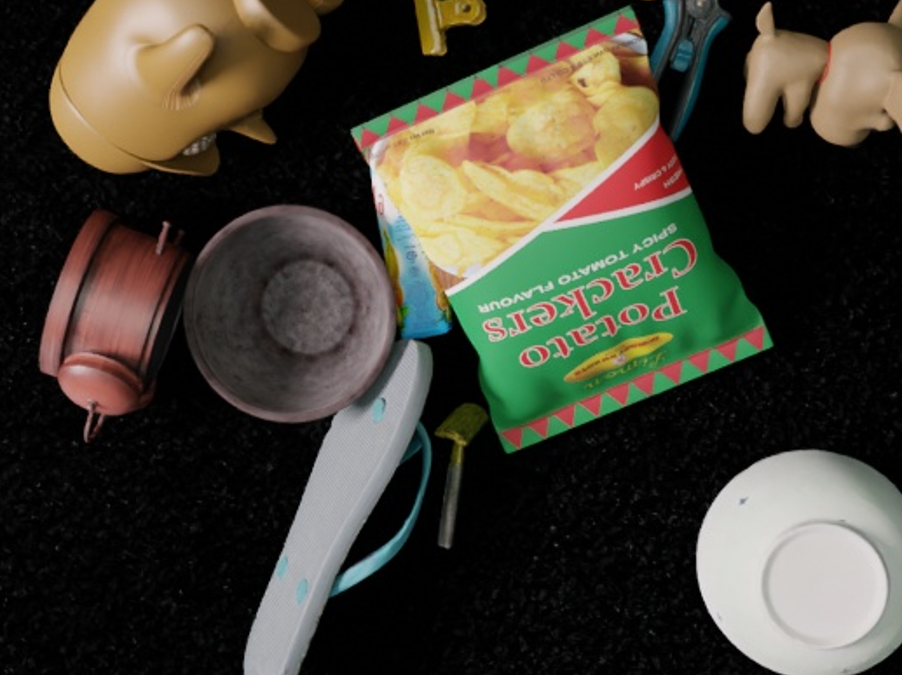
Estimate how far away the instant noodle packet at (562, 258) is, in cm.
105.5
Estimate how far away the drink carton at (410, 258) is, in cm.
109.8
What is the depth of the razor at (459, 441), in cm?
109.8
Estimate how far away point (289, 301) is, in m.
1.065
